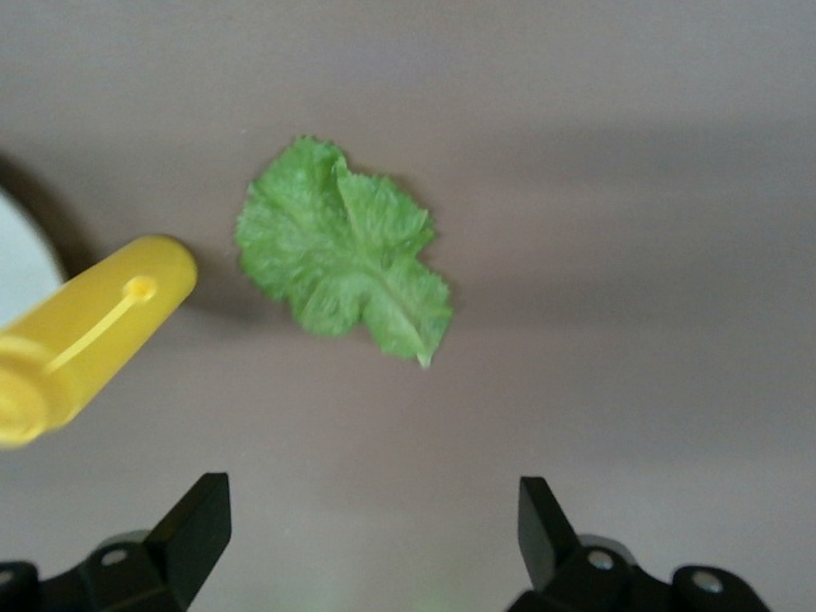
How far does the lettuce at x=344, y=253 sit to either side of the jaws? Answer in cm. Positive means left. 2.9
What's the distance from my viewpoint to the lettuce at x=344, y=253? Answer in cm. 30.9
